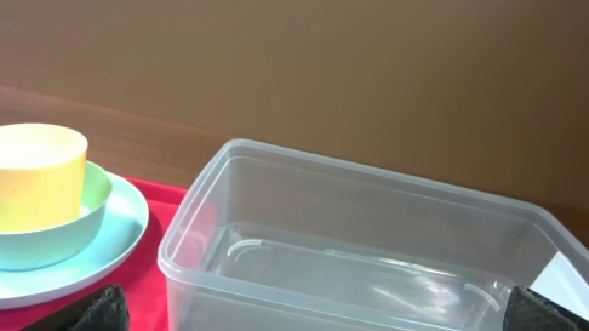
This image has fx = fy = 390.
In camera coordinates, point (x=486, y=319) has a depth of 357mm.
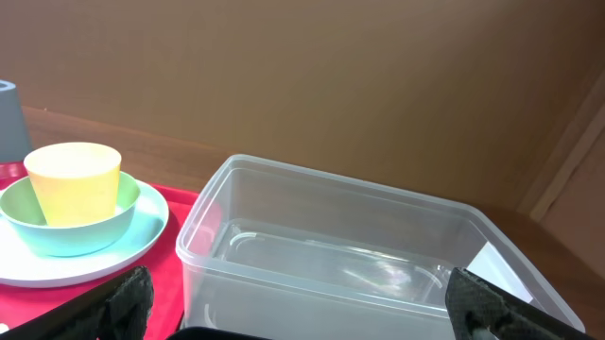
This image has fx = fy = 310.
In camera coordinates, point (x=351, y=21) has a depth of 510mm.
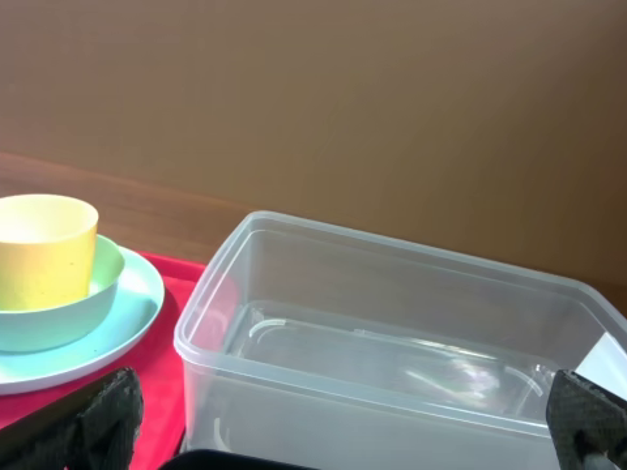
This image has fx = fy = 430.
In camera coordinates, point (x=323, y=124) has a depth of 562mm.
